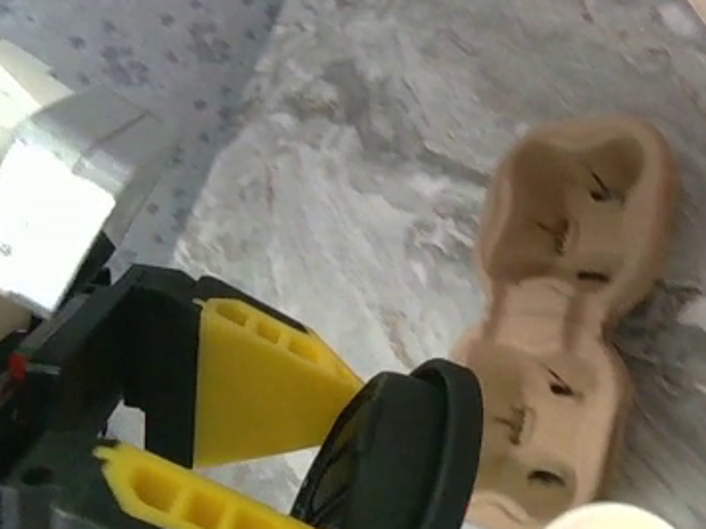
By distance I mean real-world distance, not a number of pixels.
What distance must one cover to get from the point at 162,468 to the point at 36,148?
0.072m

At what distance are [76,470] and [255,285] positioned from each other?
503 millimetres

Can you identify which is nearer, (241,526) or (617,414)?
(241,526)

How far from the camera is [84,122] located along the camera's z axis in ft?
0.550

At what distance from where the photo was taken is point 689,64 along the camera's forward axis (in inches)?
16.61

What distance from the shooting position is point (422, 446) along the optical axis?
19.0 cm

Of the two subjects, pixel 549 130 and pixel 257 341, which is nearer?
pixel 257 341

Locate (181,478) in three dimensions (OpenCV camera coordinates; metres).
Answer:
(-0.037, 0.047, 0.174)

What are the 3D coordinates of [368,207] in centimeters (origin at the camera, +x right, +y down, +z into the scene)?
(1.3, -4.2, 58.8)

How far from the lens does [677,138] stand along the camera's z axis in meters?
0.414

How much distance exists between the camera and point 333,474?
215 millimetres

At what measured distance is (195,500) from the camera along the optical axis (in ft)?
0.564

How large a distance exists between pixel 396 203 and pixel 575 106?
152 mm

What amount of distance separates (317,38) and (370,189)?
0.193 meters

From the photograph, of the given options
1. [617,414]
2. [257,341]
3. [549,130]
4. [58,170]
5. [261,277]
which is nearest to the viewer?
[58,170]

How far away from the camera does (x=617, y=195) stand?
16.13 inches

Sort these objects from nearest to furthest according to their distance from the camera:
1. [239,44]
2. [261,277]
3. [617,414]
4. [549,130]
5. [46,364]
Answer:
[46,364], [617,414], [549,130], [261,277], [239,44]

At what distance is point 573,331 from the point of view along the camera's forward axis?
1.196 ft

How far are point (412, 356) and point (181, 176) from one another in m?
0.409

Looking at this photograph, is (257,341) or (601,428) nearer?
(257,341)

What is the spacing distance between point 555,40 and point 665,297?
0.653 ft

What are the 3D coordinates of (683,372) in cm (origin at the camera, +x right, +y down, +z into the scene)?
(16.5, 5.4, 37.2)

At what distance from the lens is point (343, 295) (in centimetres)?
58.0
